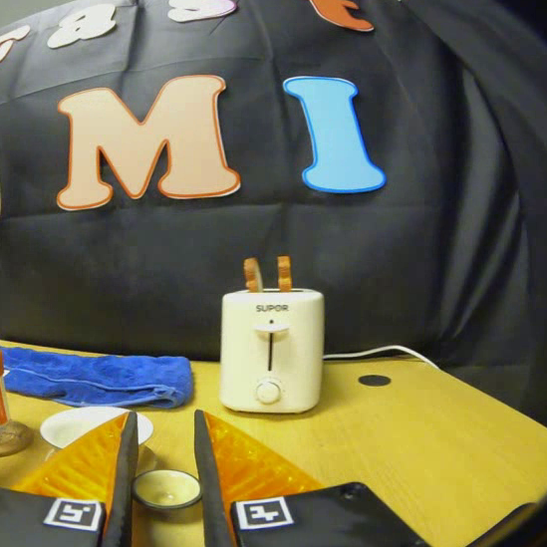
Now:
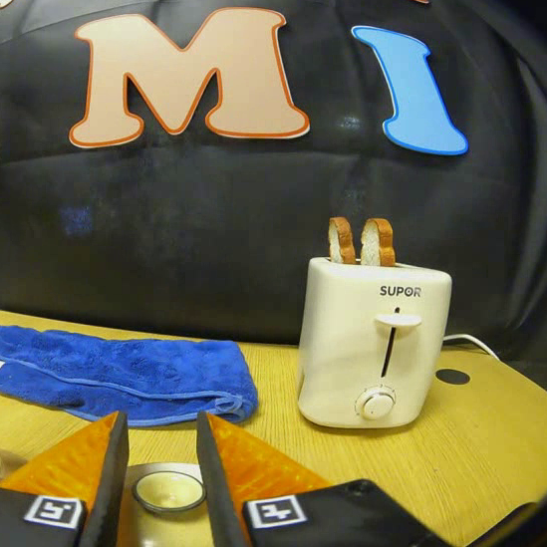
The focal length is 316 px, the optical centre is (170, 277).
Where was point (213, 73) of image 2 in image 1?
[164, 143]
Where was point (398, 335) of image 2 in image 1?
[275, 339]
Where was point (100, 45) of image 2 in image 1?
[77, 119]
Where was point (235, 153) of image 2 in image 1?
[182, 210]
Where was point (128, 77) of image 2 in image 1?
[99, 149]
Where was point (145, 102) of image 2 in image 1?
[113, 171]
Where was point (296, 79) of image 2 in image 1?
[230, 142]
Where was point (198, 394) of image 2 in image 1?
[145, 386]
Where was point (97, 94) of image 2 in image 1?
[76, 164]
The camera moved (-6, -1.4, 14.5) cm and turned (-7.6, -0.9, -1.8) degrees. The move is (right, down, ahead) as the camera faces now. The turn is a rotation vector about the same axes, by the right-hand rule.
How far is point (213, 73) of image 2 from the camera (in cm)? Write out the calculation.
Same point in image 1: (164, 143)
Lens distortion: too large to triangulate
Depth: about 40.0 cm
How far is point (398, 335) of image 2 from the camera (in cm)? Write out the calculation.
Same point in image 1: (275, 339)
Lens distortion: too large to triangulate
Depth: about 20.9 cm
